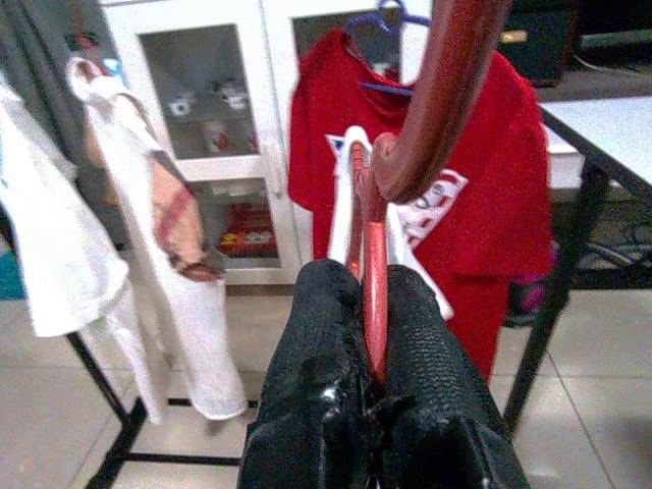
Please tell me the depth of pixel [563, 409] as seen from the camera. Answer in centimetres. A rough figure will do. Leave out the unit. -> 95
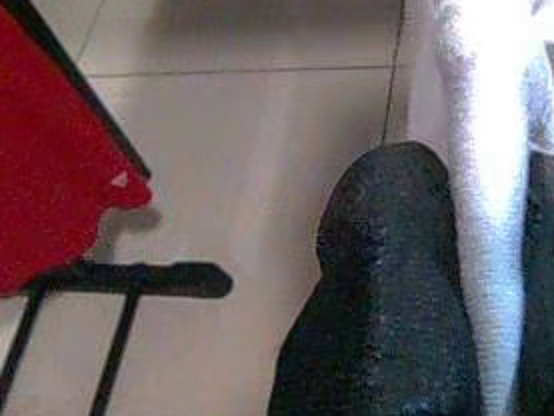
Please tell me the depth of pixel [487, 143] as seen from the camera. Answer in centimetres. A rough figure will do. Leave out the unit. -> 7
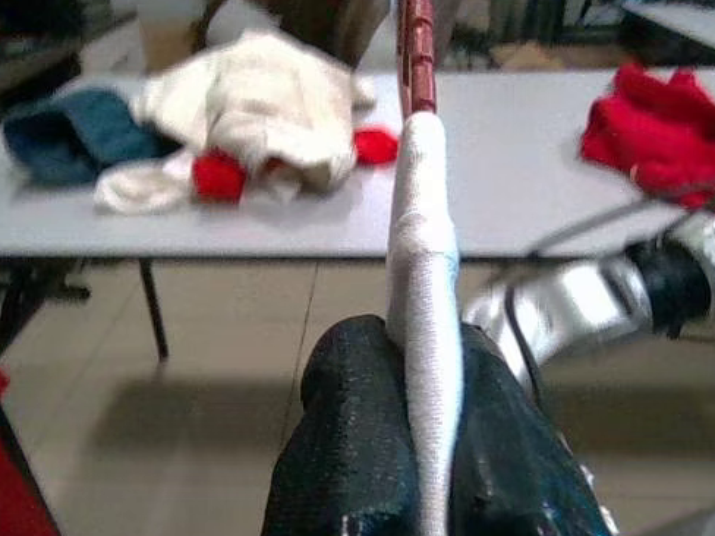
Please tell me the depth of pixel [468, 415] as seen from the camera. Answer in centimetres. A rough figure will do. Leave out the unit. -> 7
